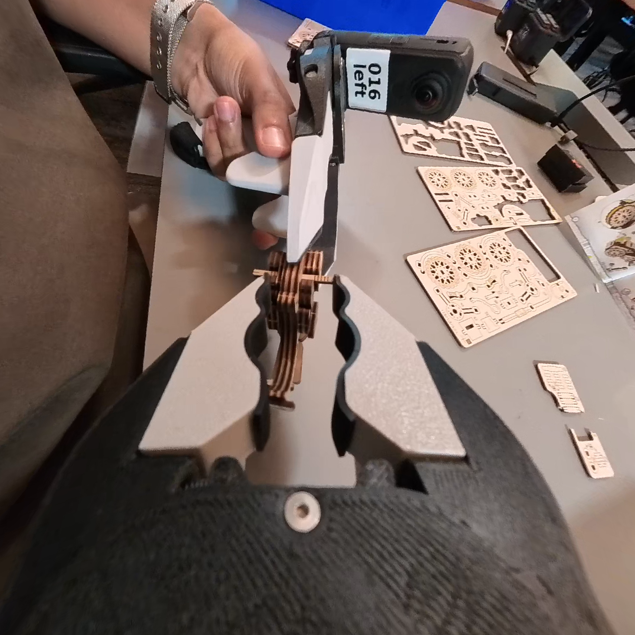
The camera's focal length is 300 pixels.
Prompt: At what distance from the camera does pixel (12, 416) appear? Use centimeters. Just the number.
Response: 12.3

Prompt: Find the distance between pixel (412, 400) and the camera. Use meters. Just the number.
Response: 0.076

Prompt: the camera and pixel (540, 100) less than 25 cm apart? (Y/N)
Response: N.

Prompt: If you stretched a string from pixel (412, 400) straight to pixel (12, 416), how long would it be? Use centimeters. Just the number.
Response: 16.1

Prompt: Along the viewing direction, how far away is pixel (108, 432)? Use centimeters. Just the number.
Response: 6.5

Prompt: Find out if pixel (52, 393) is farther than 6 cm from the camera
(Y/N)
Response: Y.

